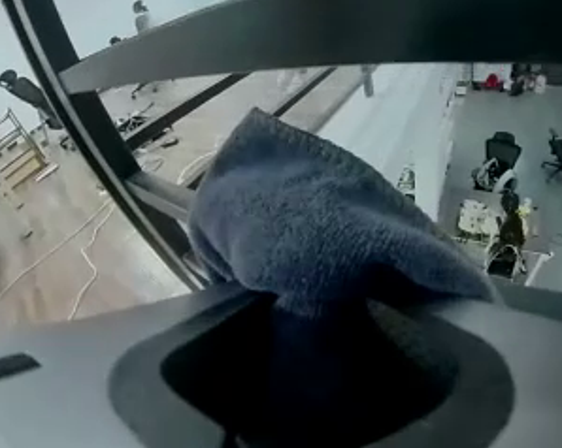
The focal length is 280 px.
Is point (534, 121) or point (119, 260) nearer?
point (119, 260)

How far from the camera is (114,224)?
61.09 inches

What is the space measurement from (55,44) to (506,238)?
3.337 meters

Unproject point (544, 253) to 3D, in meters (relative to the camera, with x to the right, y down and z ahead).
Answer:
(2.831, 0.524, 2.501)

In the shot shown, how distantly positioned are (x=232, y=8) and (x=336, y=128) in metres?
1.323

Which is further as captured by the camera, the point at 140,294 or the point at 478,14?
the point at 140,294

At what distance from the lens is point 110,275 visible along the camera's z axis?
1280 millimetres

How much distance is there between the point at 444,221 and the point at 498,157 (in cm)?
122.6

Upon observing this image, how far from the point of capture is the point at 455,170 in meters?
4.426

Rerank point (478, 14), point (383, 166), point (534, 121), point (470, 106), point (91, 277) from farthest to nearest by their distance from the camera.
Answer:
point (470, 106)
point (534, 121)
point (91, 277)
point (383, 166)
point (478, 14)

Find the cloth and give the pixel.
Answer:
(310,221)

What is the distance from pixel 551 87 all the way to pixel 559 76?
0.373 metres

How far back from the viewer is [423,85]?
1.397m

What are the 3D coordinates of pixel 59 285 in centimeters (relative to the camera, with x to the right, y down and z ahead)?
(-111.6, 37.3, 133.1)

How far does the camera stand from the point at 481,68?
17.931 ft

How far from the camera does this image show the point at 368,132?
124.2cm

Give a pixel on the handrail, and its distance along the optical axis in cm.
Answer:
[498, 29], 6.2 cm

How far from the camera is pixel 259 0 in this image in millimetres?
88

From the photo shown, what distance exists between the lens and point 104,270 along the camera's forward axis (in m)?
1.314
